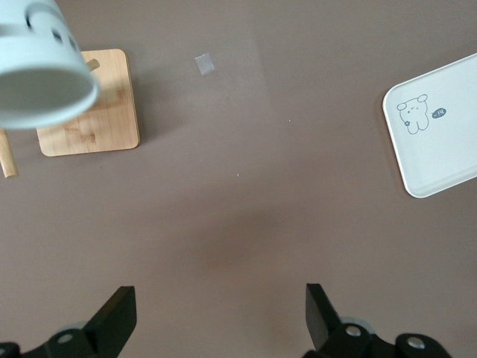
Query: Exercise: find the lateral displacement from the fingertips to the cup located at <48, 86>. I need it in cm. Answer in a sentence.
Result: Compared with the fingertips, the cup located at <48, 86> sits off to the side by 15.2 centimetres left.
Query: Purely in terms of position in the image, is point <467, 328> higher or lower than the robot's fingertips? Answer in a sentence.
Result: Point <467, 328> is lower in the image.
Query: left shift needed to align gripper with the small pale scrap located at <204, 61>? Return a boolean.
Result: true
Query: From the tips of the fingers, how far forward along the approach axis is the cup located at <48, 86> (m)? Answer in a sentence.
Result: The fingertips would draw even with the cup located at <48, 86> after a forward move of 0.089 metres.
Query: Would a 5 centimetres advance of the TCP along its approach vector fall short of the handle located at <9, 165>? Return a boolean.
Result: true
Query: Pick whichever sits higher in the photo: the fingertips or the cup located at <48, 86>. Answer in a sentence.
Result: The cup located at <48, 86> is higher in the photo.
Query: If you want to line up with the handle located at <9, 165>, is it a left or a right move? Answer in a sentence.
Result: To line up with the handle located at <9, 165>, the gripper must shift left.
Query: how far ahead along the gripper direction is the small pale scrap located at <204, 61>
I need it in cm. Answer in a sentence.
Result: To be level with the small pale scrap located at <204, 61>, the gripper must still advance 33.8 centimetres.
